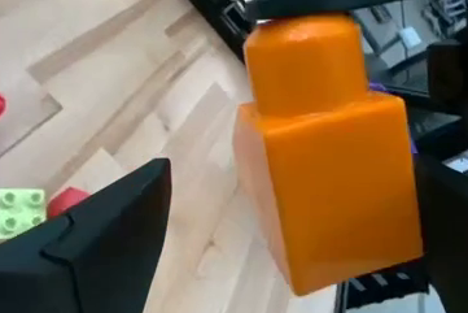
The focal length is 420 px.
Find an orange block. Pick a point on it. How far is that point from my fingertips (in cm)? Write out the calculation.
Where the fingertips would meet: at (287, 173), depth ≈ 11.0 cm
Orange block: at (329, 148), depth ≈ 8.5 cm
Ahead = object depth − fingertip depth = 8.5 − 11.0 = -2.5 cm
Right of the fingertips ≈ 0.6 cm
Down from the fingertips ≈ -0.9 cm
Distance = √(ahead² + right² + down²) = √((-2.5)² + 0.6² + (-0.9)²) = 2.7 cm
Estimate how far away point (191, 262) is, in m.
0.366
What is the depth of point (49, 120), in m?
0.333
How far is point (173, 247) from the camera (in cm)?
36.1
